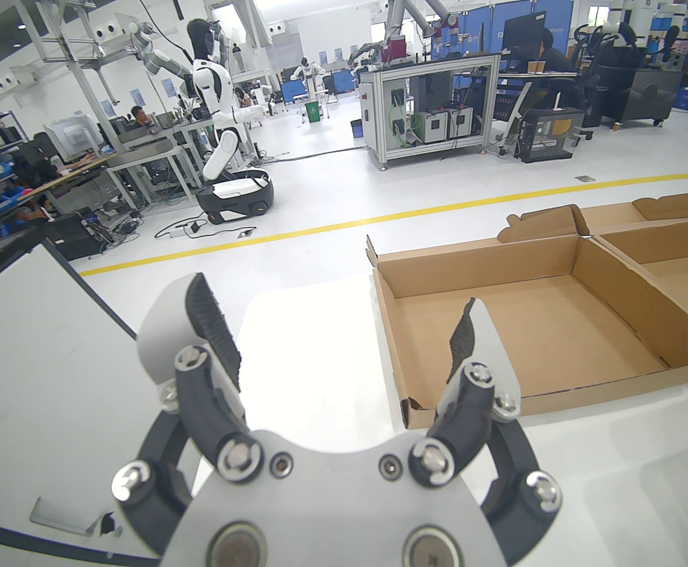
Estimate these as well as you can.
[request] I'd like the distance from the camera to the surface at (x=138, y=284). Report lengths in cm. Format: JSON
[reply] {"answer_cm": 197.0}
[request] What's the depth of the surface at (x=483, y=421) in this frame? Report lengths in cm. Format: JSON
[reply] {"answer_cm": 7.2}
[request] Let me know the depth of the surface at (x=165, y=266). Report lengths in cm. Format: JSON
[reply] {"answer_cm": 210.2}
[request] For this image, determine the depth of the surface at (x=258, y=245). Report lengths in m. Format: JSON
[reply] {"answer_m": 2.055}
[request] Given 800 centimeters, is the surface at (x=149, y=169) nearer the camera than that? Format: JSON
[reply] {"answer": true}
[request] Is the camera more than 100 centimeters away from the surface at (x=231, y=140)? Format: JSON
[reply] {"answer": true}
